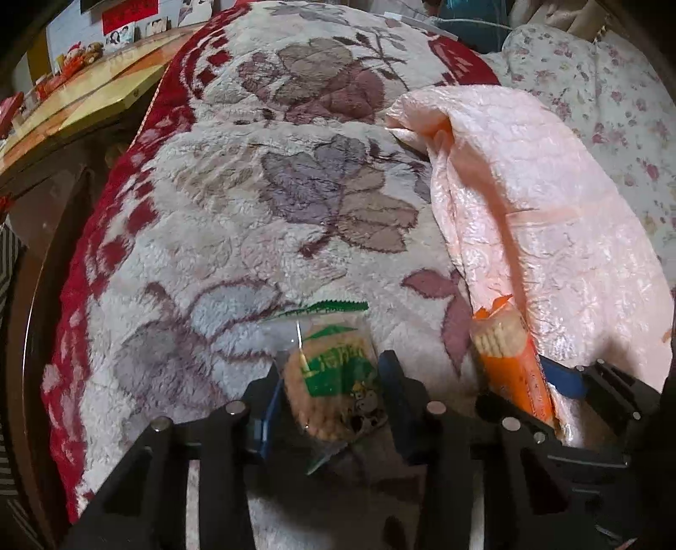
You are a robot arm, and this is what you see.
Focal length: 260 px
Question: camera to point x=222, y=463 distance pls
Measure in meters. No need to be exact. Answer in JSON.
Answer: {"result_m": 0.05}

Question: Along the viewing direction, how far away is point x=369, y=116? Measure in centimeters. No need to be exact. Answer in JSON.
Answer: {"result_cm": 26}

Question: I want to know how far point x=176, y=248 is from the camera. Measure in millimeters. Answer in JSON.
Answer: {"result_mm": 139}

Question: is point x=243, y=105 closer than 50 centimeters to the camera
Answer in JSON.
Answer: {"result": true}

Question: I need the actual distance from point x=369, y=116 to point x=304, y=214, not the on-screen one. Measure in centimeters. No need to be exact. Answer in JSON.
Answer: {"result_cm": 19}

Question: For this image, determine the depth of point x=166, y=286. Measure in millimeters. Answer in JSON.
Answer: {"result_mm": 129}

